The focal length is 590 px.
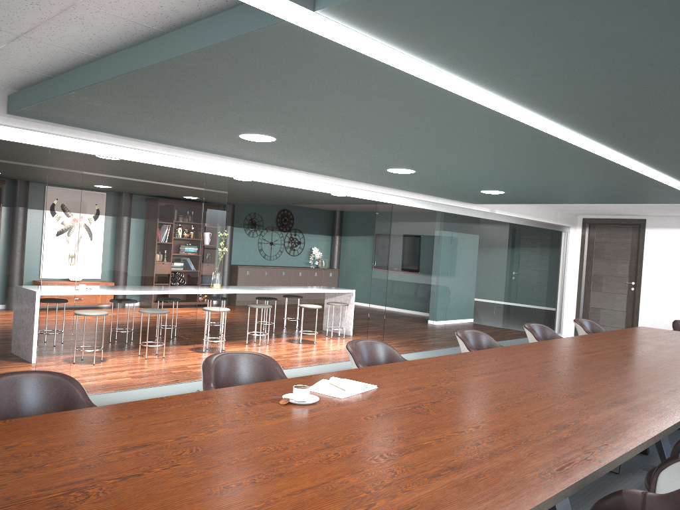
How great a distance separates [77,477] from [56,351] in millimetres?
3087

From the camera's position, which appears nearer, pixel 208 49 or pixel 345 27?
pixel 345 27

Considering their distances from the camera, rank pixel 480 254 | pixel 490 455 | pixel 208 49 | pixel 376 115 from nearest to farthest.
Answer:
1. pixel 490 455
2. pixel 208 49
3. pixel 376 115
4. pixel 480 254

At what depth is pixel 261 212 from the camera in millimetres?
12855

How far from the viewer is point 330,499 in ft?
4.70

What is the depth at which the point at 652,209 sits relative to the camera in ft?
28.0

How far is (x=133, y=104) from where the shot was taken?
326 centimetres

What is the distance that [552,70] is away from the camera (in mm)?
2191

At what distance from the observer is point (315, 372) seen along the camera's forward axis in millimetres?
6071

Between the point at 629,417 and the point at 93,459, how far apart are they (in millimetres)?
2041

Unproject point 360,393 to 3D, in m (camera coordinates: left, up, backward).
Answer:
(-0.09, -0.59, -2.51)

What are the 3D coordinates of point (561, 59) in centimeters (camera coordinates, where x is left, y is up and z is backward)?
(-78, 69, -206)

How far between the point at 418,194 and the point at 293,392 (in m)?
5.03

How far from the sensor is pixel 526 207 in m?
9.02

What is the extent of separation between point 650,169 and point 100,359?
4250 mm

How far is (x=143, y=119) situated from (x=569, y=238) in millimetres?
8588

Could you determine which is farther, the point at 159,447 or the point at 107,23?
the point at 107,23

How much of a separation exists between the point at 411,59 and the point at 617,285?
909cm

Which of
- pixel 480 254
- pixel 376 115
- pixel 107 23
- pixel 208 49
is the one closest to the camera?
pixel 208 49

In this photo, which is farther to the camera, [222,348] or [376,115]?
[222,348]

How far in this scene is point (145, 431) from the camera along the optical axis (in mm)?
1837

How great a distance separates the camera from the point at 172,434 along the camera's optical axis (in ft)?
5.99

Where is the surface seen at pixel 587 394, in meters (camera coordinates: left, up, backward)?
(-1.17, -0.66, -2.79)
